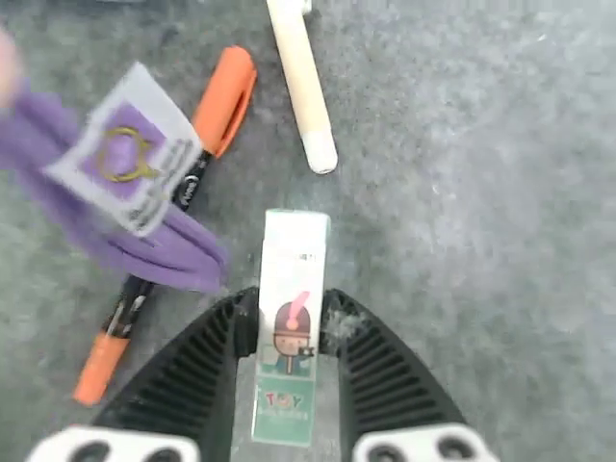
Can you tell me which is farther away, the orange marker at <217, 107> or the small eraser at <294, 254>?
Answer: The orange marker.
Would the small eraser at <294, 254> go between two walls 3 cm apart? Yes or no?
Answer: Yes.
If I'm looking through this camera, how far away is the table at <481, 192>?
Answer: 18.0 cm.
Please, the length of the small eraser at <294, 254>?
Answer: 6.8 cm.
